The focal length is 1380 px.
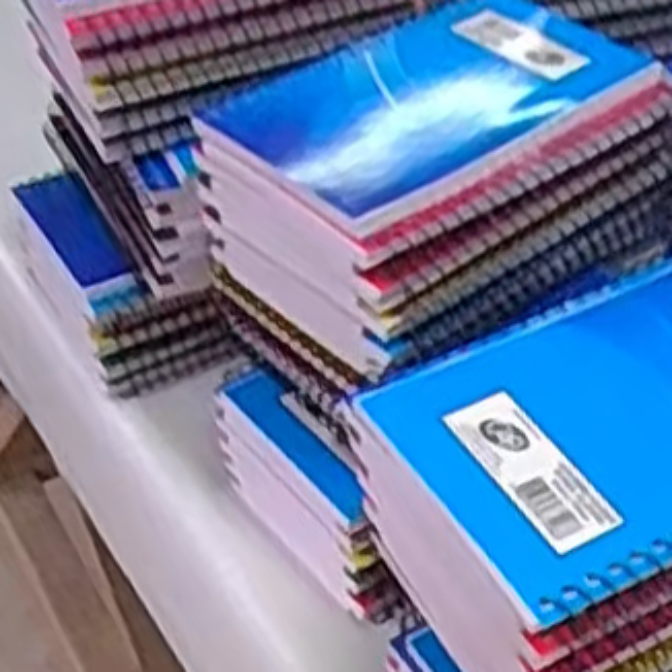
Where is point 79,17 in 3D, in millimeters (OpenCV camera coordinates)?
(-83, -105, 481)

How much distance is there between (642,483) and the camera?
1.059ft

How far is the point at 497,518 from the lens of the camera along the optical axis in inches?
12.59

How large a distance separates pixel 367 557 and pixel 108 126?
0.18m

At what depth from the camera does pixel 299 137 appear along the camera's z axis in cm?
46.4

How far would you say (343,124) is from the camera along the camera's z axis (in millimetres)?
467

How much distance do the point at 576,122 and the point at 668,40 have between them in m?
0.12

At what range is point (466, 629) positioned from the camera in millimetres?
334

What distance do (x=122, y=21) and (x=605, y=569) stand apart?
0.894 ft

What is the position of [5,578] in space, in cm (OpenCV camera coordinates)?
(-32.8, 24.4, 141.5)

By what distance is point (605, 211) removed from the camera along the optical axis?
0.45 metres

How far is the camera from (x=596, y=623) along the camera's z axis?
0.31m

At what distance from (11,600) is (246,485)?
93.6 cm

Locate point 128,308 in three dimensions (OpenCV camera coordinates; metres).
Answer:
(-0.080, -0.010, 0.558)

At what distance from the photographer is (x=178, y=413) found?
598 mm

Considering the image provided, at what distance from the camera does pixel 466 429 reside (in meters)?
0.34

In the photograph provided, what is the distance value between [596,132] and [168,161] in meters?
0.17
